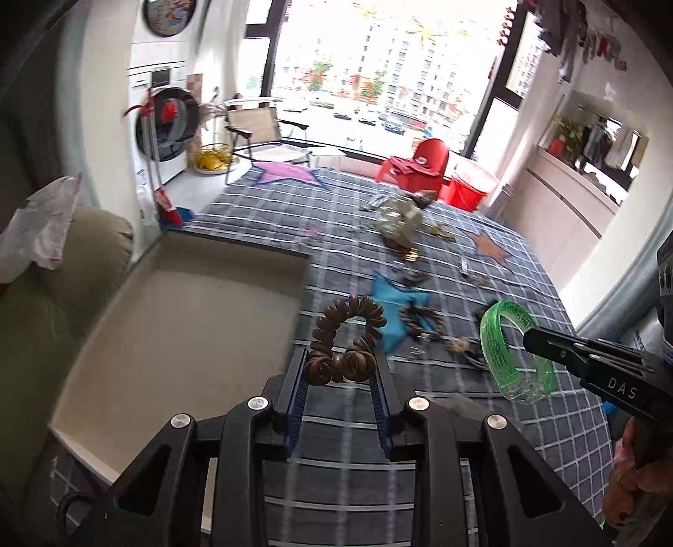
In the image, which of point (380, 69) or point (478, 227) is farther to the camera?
point (380, 69)

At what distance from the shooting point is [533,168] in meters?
1.492

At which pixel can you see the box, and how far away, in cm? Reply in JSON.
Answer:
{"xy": [180, 319], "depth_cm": 23.8}

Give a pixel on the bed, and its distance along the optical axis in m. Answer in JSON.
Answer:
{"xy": [525, 425], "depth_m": 0.227}

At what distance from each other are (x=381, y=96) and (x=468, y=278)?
1.916 metres

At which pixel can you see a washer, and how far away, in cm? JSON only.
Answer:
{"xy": [168, 126], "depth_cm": 114.4}

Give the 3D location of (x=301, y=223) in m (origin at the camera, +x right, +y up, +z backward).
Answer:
(-0.060, 0.104, -0.407)

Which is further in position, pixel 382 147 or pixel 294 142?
pixel 382 147

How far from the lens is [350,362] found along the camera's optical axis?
104mm

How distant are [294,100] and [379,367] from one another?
222.4cm

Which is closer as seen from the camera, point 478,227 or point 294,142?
point 478,227

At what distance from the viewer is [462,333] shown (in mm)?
313

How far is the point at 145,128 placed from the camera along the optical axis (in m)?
0.703

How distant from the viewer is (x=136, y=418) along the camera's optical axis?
0.158 m

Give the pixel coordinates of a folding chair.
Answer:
[256,130]

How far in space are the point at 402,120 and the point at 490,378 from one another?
2092mm

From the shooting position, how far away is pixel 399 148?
6.266ft

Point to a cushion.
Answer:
[62, 269]

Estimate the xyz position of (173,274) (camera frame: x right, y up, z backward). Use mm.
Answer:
(-205, 17, -275)

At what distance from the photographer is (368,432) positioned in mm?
208

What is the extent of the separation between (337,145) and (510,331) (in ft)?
6.718

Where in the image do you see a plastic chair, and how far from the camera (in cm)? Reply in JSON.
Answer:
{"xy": [420, 164], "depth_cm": 168.6}

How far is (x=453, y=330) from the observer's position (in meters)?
0.313
